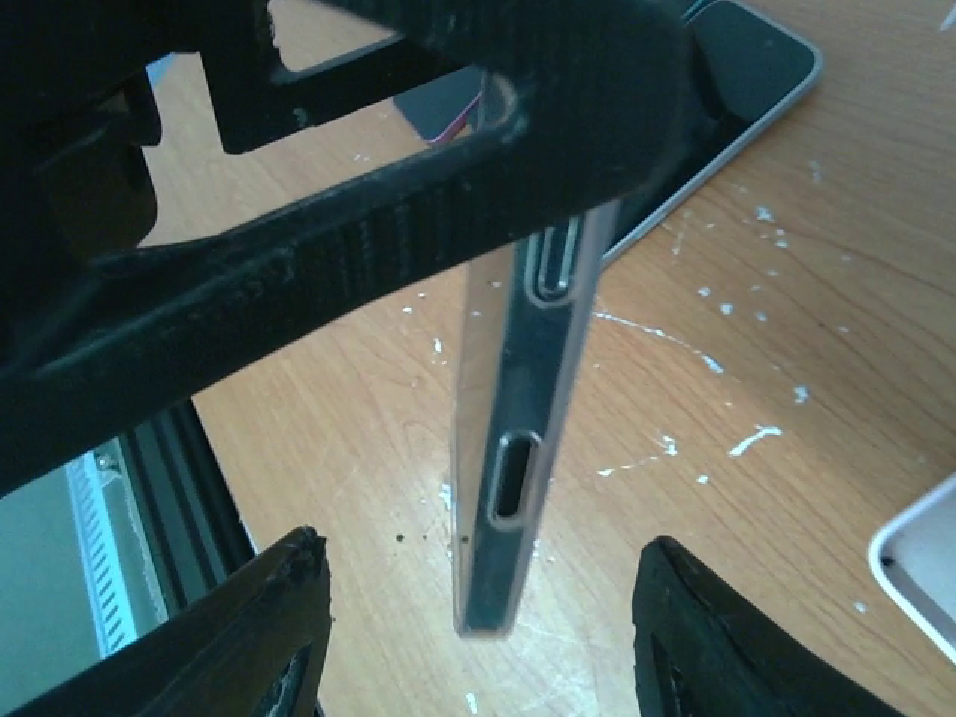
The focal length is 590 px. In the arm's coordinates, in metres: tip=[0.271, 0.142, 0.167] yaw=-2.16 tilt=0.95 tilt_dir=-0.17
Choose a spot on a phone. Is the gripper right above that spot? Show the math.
Phone: at (755, 67)
Spot straight below the gripper: (486, 555)
Error right in the image ≈ 0.054 m
Error up in the image ≈ 0.205 m
Image right, in the arm's axes = (cos(yaw), sin(yaw)) = (cos(-2.16), sin(-2.16)) = (-0.556, -0.831)
Image up, in the arm's axes = (-sin(yaw), cos(yaw)) = (0.831, -0.556)
Move = error right * image right + error up * image up = 0.054 * (-0.556, -0.831) + 0.205 * (0.831, -0.556) = (0.140, -0.159) m
Target = tip + move = (0.271, 0.142) + (0.140, -0.159) = (0.411, -0.017) m
Distance to move = sqrt(0.140^2 + (-0.159)^2) = 0.212 m
Lined up (within 0.02 m)? 0.212 >= 0.02, so no
